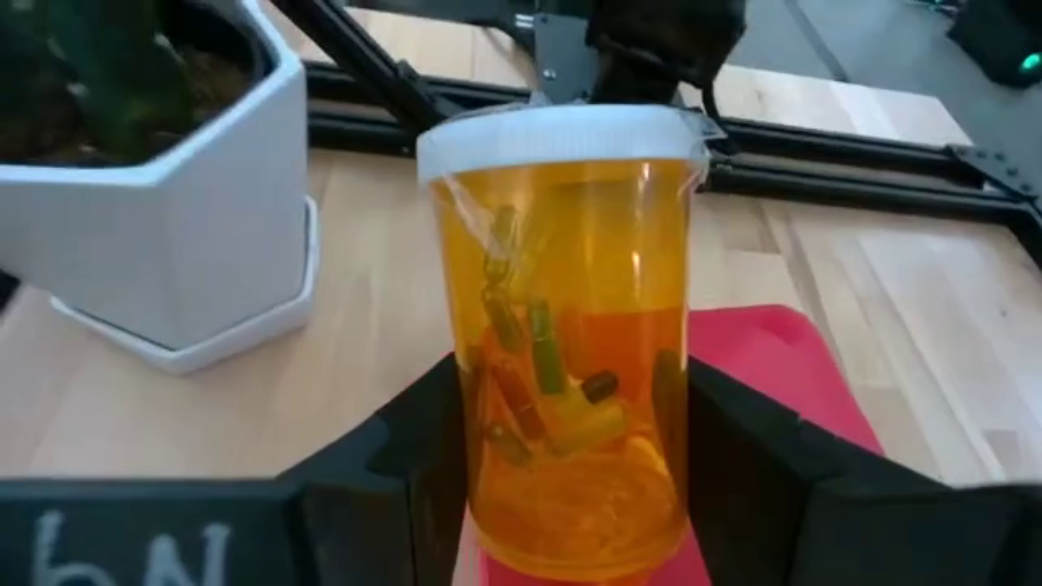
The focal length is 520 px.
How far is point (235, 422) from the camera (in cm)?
24.9
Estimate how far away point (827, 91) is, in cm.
53.2
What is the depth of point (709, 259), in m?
0.370
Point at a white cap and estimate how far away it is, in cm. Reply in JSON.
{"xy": [538, 135], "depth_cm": 7.3}
